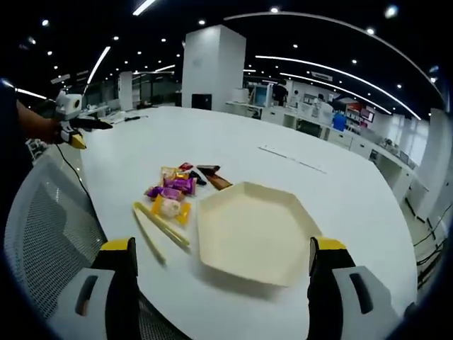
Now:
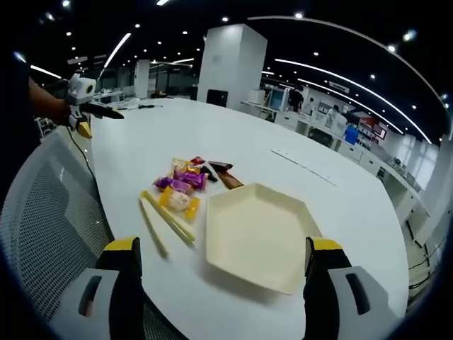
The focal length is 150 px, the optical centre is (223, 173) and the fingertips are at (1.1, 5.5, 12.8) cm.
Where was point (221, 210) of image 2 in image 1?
[211, 212]
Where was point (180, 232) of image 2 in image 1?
[174, 238]
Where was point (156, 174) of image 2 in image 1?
[147, 183]
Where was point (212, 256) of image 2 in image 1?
[207, 257]
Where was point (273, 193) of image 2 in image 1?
[262, 189]
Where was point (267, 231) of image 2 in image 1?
[260, 227]
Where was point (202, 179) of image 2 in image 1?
[191, 184]
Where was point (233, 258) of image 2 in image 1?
[227, 258]
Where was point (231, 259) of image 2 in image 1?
[225, 259]
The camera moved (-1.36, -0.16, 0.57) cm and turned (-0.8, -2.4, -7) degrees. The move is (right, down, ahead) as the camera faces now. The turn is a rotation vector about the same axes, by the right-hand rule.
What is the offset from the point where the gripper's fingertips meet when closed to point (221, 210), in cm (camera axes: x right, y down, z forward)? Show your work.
In image 1: (211, 212)
Lens distortion: small
Without the rotation = (211, 212) rotated by (0.8, 2.4, 7) degrees = (213, 208)
Parallax in x = 213 - 221 = -8 px, too small to triangulate
Estimated depth ≈ 26.1 cm
Right of the camera ≈ -0.4 cm
Down from the camera ≈ 6.6 cm
From the fingertips = (right, down, depth) - fingertips = (-0.4, 6.6, 26.1) - (1.1, 5.5, 12.8) = (-1.5, 1.1, 13.3) cm
Between the fingers? no
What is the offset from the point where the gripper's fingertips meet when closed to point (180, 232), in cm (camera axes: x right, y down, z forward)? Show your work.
In image 1: (174, 238)
Lens distortion: small
Without the rotation = (174, 238) rotated by (0.8, 2.4, 7) degrees = (174, 229)
Parallax in x = 174 - 180 = -6 px, too small to triangulate
Estimated depth ≈ 21.4 cm
Right of the camera ≈ -6.7 cm
Down from the camera ≈ 9.2 cm
From the fingertips = (right, down, depth) - fingertips = (-6.7, 9.2, 21.4) - (1.1, 5.5, 12.8) = (-7.8, 3.7, 8.6) cm
Between the fingers? no
